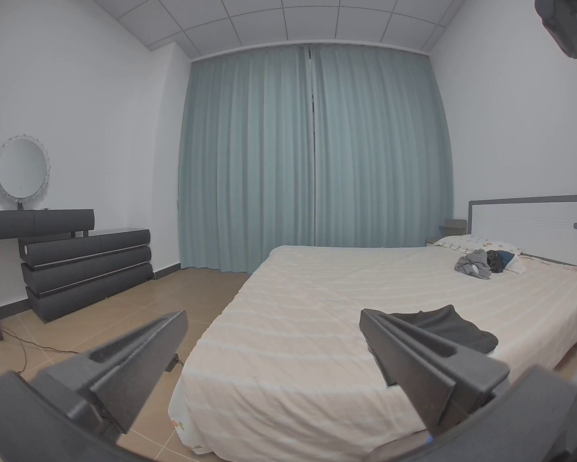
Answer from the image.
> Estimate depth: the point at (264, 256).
about 6.7 feet
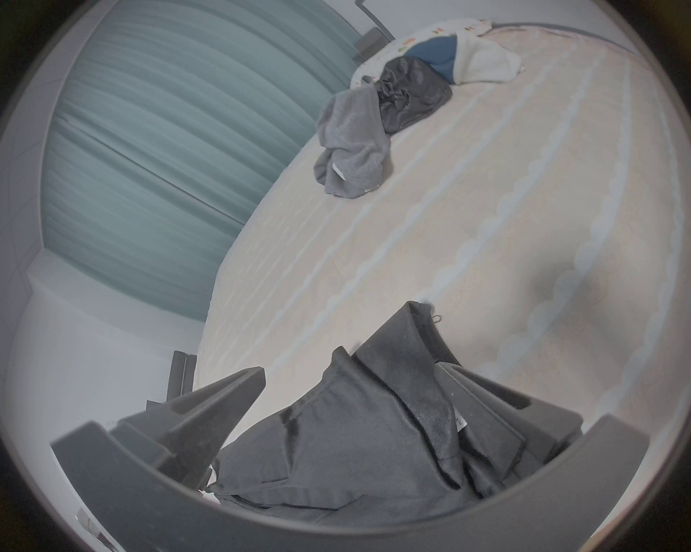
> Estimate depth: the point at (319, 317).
about 0.8 feet
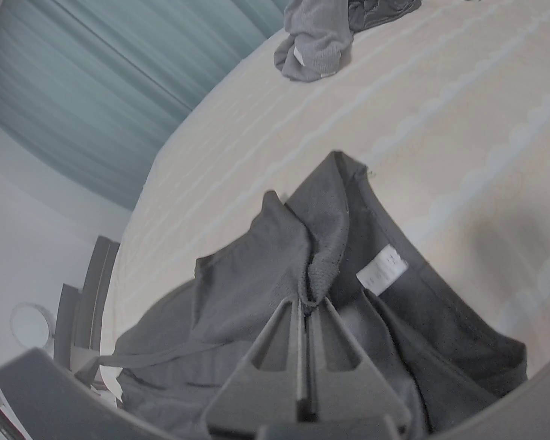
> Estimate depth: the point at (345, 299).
about 0.4 feet
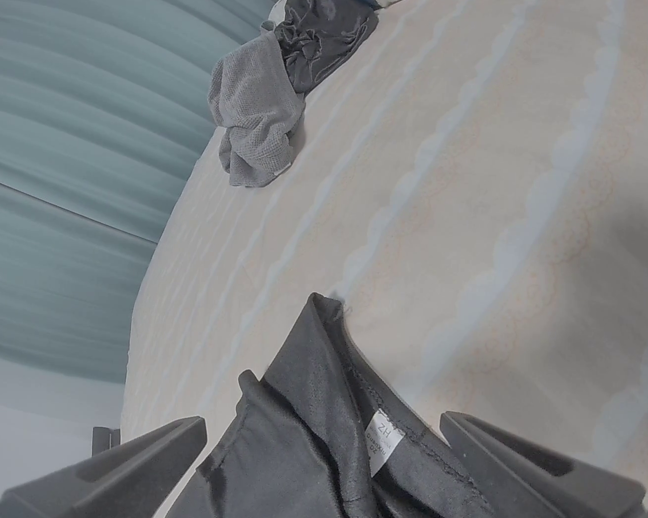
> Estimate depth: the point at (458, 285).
about 0.4 feet
